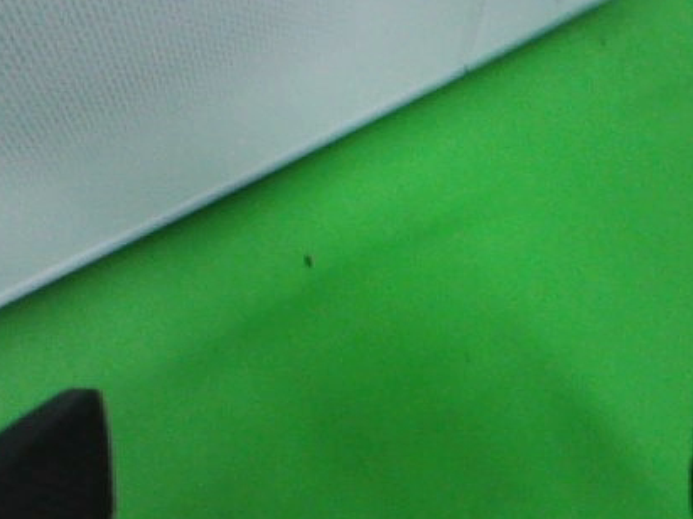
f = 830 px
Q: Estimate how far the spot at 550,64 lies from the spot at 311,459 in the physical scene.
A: 0.157 metres.
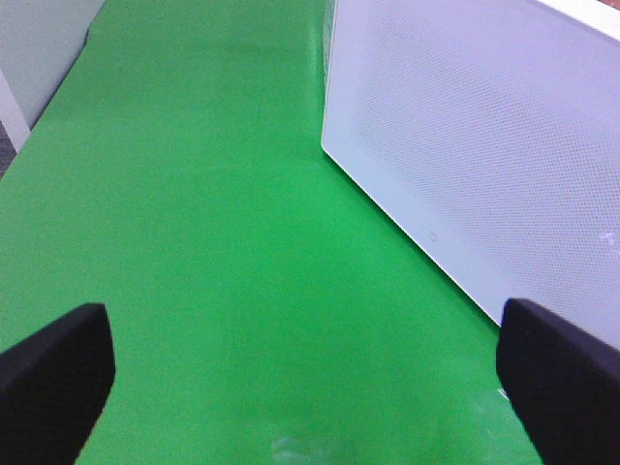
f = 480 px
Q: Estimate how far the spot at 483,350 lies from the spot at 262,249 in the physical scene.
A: 0.206 metres.
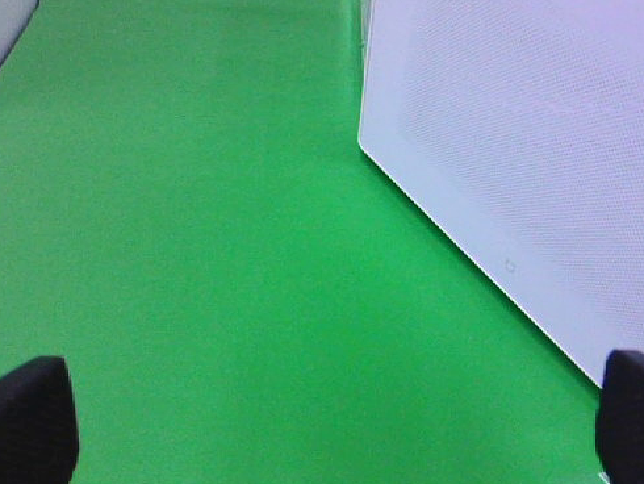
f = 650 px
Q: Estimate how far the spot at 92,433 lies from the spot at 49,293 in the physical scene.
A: 0.111 metres.
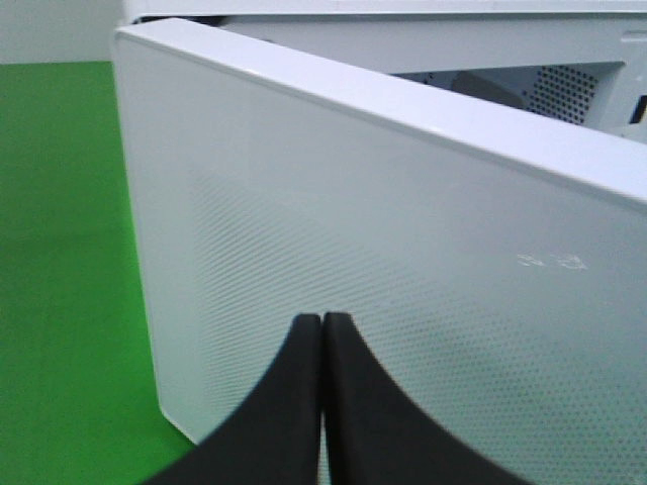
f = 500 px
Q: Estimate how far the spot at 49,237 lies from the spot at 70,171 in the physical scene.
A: 0.147 metres.
